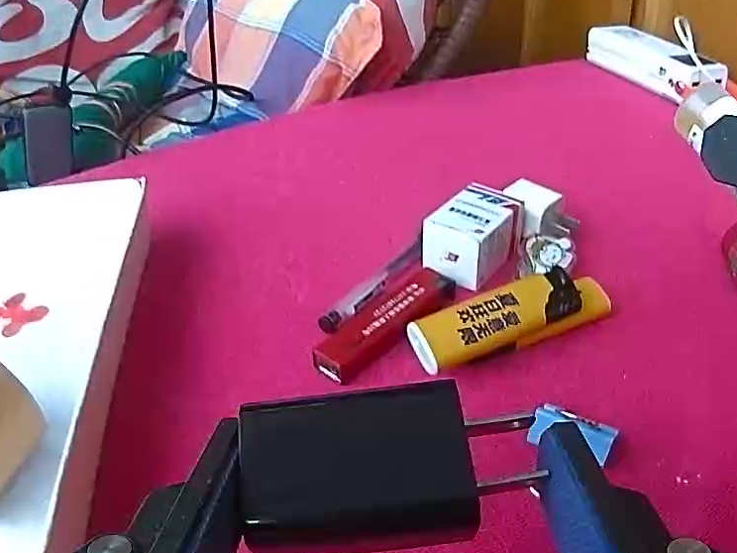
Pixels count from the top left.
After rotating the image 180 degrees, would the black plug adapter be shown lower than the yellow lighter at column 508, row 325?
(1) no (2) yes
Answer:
1
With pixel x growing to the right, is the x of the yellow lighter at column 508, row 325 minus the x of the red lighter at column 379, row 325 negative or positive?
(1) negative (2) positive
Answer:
2
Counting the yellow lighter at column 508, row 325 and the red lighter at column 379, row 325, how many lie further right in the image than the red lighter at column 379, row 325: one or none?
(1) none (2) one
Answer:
2
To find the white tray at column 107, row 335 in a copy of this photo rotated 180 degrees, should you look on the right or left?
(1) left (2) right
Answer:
2
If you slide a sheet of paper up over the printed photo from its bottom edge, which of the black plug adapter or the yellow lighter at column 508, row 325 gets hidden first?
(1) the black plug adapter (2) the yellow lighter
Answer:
1
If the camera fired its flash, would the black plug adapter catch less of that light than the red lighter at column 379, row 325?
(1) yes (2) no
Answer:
2
